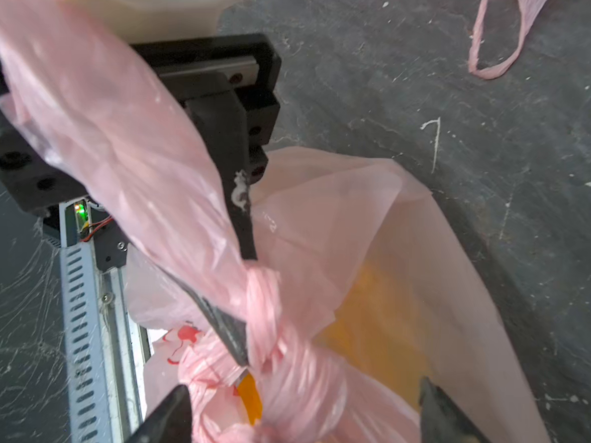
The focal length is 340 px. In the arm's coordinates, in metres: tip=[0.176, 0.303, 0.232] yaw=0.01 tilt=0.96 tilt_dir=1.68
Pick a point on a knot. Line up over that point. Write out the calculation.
Knot: pixel (300, 401)
Where the gripper would land: (313, 399)
Offset right in the picture ≈ -0.004 m
Offset up in the picture ≈ 0.000 m
Picture right, in the arm's axes = (cos(yaw), sin(yaw)) = (cos(0.01), sin(0.01)) = (1.000, 0.010)
Picture up, in the arm's axes = (-sin(yaw), cos(yaw)) = (-0.010, 1.000)
Move = offset right * picture right + offset up * picture up = -0.004 * (1.000, 0.010) + 0.000 * (-0.010, 1.000) = (-0.004, 0.000) m
Target = tip + move = (0.176, 0.303) + (-0.004, 0.000) = (0.172, 0.303) m
Length of the move = sqrt((-0.004)^2 + 0.000^2) = 0.004 m
Lined up to begin with (within 0.02 m)? 0.004 < 0.02, so yes
